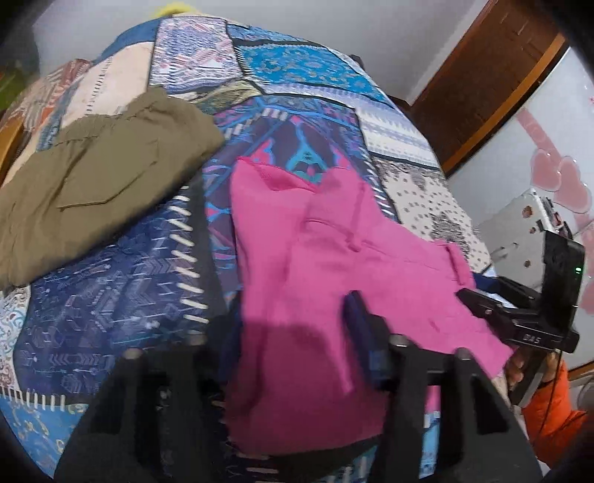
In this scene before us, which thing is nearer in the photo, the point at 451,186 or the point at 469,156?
the point at 469,156

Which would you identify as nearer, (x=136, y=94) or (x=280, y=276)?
(x=280, y=276)

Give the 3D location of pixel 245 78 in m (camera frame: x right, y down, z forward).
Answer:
(-0.084, -0.258, 0.293)

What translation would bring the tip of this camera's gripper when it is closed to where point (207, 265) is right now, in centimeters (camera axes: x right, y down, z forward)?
(-5.6, -1.9, 0.2)

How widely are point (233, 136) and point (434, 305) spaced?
0.21 m

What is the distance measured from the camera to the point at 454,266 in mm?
197

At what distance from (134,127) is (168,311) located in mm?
210

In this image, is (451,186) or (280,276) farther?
(451,186)

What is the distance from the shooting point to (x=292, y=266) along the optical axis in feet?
0.39

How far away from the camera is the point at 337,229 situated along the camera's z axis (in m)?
0.14

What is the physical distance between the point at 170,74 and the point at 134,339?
405 mm

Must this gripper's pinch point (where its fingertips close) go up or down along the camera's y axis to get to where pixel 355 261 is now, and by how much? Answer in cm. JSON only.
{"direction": "up", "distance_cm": 2.2}

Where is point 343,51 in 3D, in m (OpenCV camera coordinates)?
(0.331, -1.369, 1.222)

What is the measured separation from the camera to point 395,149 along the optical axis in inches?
11.99

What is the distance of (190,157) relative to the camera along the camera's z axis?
0.16 meters

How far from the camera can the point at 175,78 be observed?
0.890 feet

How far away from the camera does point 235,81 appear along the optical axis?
0.941 feet

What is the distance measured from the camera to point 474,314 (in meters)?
0.15

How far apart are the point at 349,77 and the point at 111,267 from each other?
0.46 meters

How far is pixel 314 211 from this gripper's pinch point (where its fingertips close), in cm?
5.5

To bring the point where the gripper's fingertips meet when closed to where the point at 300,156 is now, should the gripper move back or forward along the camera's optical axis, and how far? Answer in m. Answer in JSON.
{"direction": "forward", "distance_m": 0.067}

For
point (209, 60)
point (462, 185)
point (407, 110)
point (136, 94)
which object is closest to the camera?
point (136, 94)

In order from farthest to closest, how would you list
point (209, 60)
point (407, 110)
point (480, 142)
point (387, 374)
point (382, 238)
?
point (407, 110), point (480, 142), point (209, 60), point (382, 238), point (387, 374)

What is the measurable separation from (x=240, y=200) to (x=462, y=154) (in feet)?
4.60

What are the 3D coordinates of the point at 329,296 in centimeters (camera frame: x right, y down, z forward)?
(1.6, 2.9, 11.3)

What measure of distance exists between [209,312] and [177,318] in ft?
0.06

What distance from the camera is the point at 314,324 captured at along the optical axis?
4.04 inches
